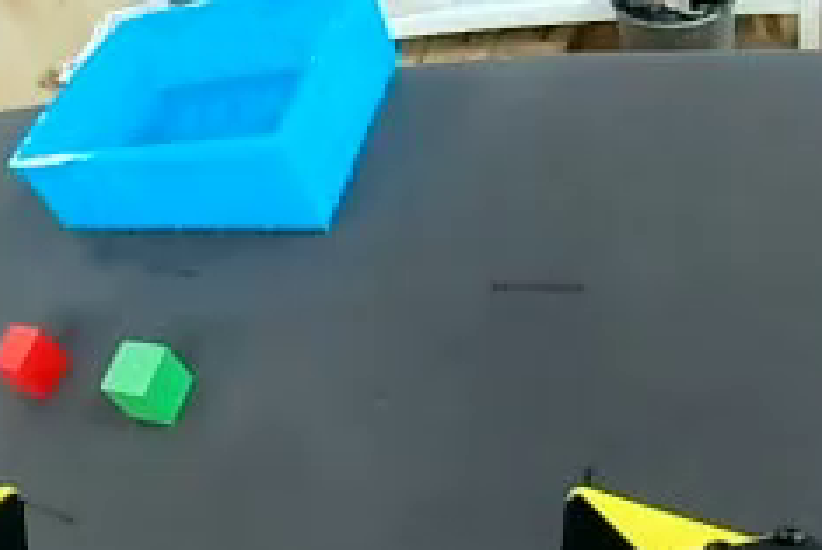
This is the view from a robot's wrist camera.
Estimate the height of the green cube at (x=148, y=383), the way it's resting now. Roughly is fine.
3 cm
